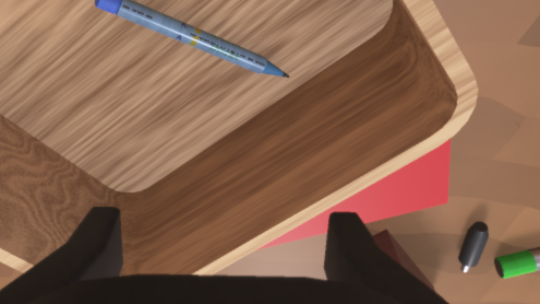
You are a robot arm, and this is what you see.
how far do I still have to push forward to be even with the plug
approximately 0.174 m

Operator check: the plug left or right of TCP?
right

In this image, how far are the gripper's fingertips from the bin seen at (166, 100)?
approximately 0.125 m

